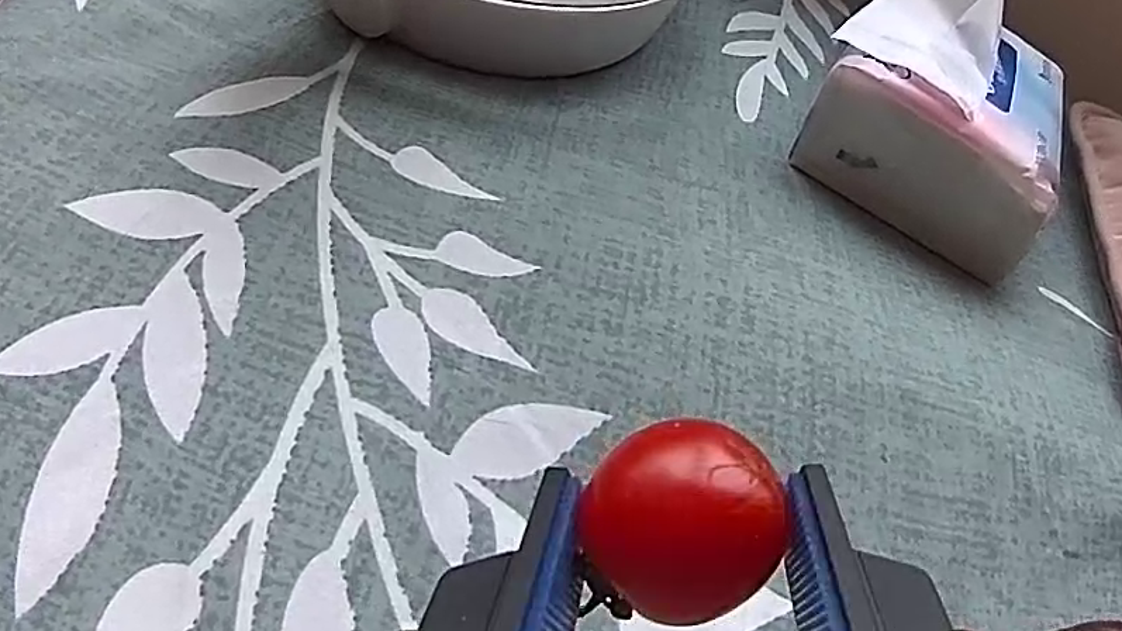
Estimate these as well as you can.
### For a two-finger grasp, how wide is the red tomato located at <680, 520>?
0.027 m

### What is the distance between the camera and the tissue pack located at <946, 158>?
0.283 m

